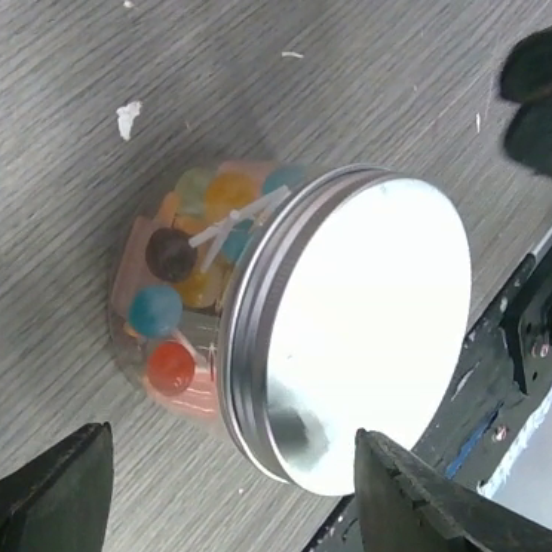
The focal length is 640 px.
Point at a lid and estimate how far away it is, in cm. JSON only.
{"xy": [345, 319], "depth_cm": 14.9}
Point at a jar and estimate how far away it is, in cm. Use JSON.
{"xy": [287, 310], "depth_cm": 13.4}
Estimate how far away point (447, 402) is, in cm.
33.7
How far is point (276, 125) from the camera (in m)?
0.205
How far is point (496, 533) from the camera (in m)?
0.081
